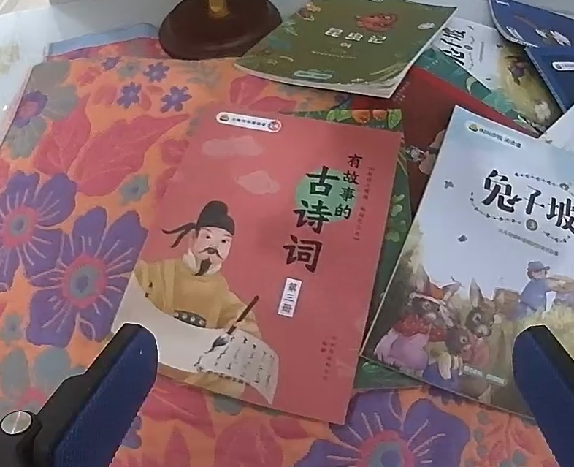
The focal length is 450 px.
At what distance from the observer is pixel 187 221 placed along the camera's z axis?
1.097 feet

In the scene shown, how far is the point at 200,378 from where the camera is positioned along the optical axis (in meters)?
0.284

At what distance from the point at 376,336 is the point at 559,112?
0.301 metres

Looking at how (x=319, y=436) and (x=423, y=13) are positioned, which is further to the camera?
(x=423, y=13)

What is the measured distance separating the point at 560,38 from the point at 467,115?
0.912 feet

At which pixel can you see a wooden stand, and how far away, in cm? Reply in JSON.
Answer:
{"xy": [220, 33], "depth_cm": 44.5}

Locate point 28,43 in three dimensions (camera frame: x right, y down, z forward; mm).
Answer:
(-351, -242, 485)

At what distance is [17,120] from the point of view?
1.302 feet

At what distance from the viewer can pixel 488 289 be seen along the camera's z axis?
0.960 feet

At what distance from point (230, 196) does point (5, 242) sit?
0.208 m

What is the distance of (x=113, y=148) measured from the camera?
381 millimetres

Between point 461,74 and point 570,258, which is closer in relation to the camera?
point 570,258

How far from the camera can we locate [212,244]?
0.325 metres

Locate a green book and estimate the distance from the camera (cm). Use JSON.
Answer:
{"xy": [351, 36], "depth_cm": 44.1}

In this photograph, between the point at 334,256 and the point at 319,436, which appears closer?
the point at 319,436

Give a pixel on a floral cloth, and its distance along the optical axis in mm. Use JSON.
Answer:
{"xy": [43, 226], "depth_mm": 345}

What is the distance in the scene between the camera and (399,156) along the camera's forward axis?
0.345 metres

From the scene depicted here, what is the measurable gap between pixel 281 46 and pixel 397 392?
0.349 metres

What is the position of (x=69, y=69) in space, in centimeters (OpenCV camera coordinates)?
(-24.4, -17.3, 42.8)

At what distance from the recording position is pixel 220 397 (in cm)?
28.3
